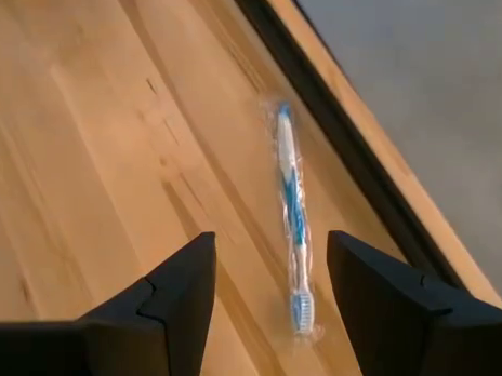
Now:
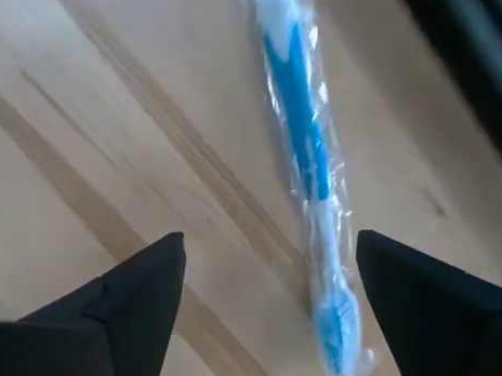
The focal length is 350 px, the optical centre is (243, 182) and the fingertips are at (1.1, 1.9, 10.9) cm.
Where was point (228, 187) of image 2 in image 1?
[255, 231]
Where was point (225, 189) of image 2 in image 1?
[254, 232]
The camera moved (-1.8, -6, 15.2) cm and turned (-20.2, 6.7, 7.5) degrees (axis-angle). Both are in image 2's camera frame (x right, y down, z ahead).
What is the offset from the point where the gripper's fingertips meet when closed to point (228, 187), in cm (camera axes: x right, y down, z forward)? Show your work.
In image 1: (255, 231)
Lens distortion: small
Corrected for the turn = (255, 231) rotated by (20.2, -6.7, -7.5) degrees = (212, 107)
Disparity in y = 107 - 187 = -80 px
Pixels from centre = 107 - 182 = -75 px
Depth = (focal length × move down - pixels from centre × move ahead) / disparity = (350 × (-6) - (-75) × 15.2) / (-80) = (-2100 - (-1140)) / (-80) = -960 / (-80) = 12.0 cm
Right of the camera = (x - centre x) × depth / focal length = (228 - 243) × 12.0 / 350 = -0.5 cm
Down from the camera = (y - centre y) × depth / focal length = (187 - 182) × 12.0 / 350 = 0.2 cm
From the fingertips = (right, down, depth) - fingertips = (-0.5, 0.2, 12.0) - (1.1, 1.9, 10.9) = (-1.6, -1.7, 1.1) cm
If I closed now, would that point be between the fingertips? no
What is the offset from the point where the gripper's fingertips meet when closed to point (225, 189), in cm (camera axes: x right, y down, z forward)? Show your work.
In image 1: (254, 232)
Lens distortion: small
Corrected for the turn = (254, 232) rotated by (20.2, -6.7, -7.5) degrees = (211, 108)
Disparity in y = 108 - 189 = -81 px
Pixels from centre = 108 - 182 = -74 px
Depth = (focal length × move down - pixels from centre × move ahead) / disparity = (350 × (-6) - (-74) × 15.2) / (-81) = (-2100 - (-1124.8)) / (-81) = -975.2 / (-81) = 12.0 cm
Right of the camera = (x - centre x) × depth / focal length = (225 - 243) × 12.0 / 350 = -0.6 cm
Down from the camera = (y - centre y) × depth / focal length = (189 - 182) × 12.0 / 350 = 0.2 cm
From the fingertips = (right, down, depth) - fingertips = (-0.6, 0.2, 12.0) - (1.1, 1.9, 10.9) = (-1.7, -1.7, 1.1) cm
If I closed now, would that point be between the fingertips? no
